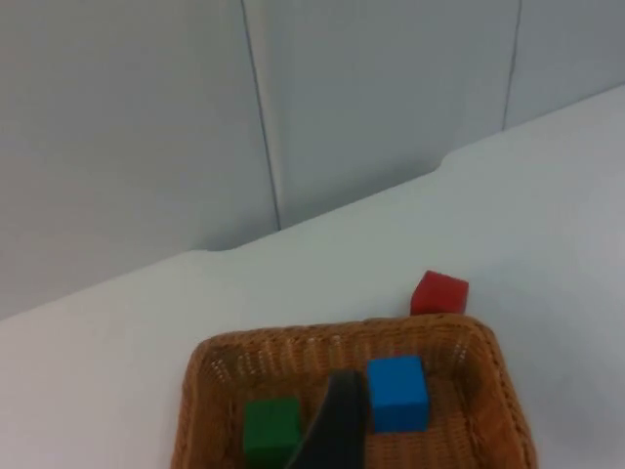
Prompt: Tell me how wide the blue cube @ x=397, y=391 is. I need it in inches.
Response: About 2.0 in.

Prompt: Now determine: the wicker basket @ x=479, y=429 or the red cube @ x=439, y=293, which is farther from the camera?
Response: The red cube.

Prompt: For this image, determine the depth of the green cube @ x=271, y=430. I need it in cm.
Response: About 51.1 cm.

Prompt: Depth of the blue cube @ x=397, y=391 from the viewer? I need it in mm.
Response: About 530 mm.

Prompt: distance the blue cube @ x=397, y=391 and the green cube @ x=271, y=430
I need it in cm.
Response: About 11.5 cm.

